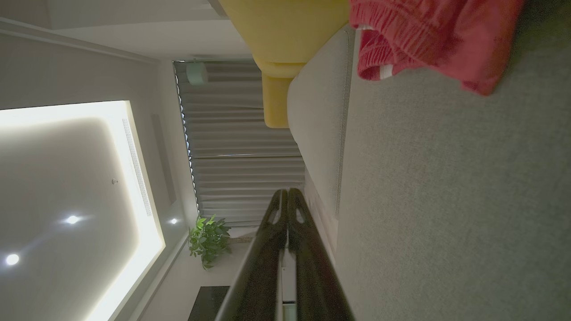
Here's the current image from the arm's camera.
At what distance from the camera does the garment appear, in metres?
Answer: 0.11
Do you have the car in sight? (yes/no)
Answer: no
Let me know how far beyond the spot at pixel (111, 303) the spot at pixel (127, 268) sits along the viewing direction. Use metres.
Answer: 0.42
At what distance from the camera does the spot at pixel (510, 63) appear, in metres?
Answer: 0.11
